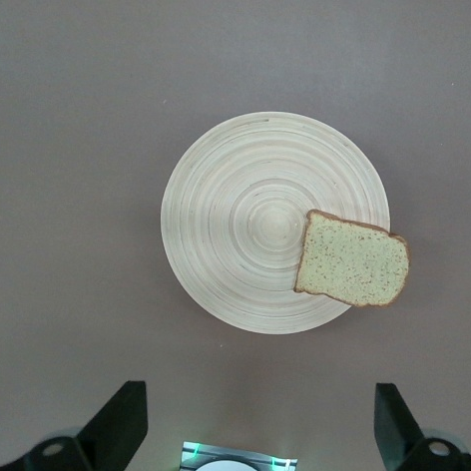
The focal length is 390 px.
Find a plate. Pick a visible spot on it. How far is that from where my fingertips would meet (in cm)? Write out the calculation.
Where the fingertips would meet: at (263, 389), depth ≈ 16.4 cm
Plate: at (235, 221), depth ≈ 53.7 cm
Forward = object depth - fingertip depth = 53.7 - 16.4 = 37.3 cm
Right of the fingertips ≈ -6.1 cm
Down from the fingertips ≈ -9.4 cm
Straight-line distance = √(forward² + right² + down²) = √(37.3² + (-6.1)² + (-9.4)²) = 38.9 cm
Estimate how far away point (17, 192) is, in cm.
53.8
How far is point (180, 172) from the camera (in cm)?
49.1
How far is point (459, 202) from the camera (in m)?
0.535
